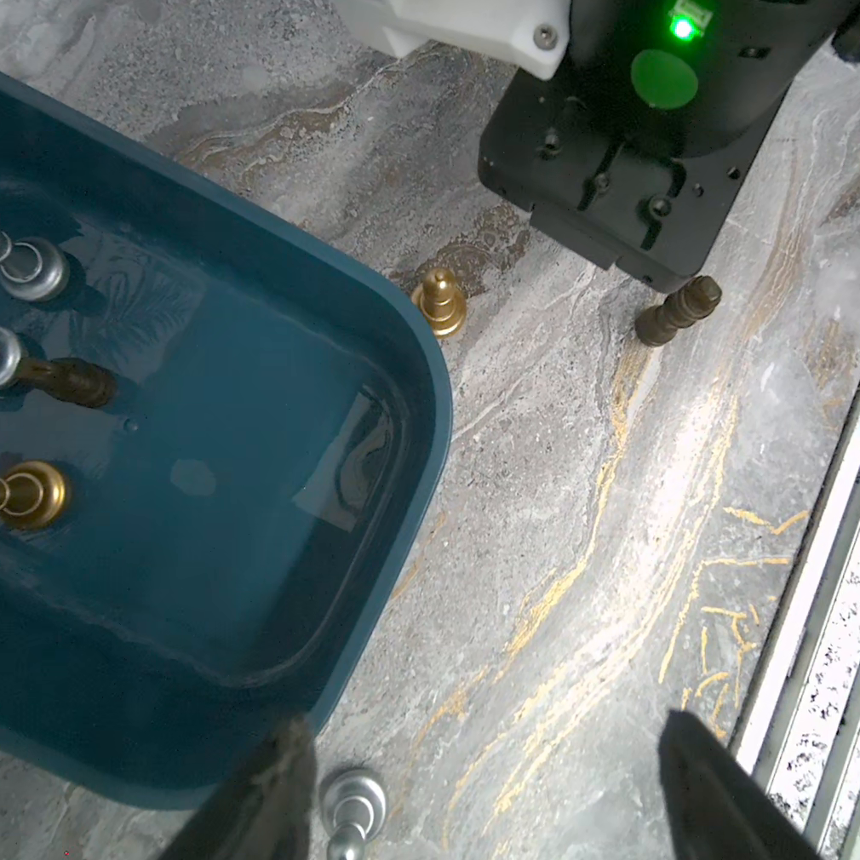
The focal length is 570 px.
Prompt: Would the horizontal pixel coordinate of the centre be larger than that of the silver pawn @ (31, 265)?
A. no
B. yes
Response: B.

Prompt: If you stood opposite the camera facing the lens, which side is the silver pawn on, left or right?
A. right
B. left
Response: A.

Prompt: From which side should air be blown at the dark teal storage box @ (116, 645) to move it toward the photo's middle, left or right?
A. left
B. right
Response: A.

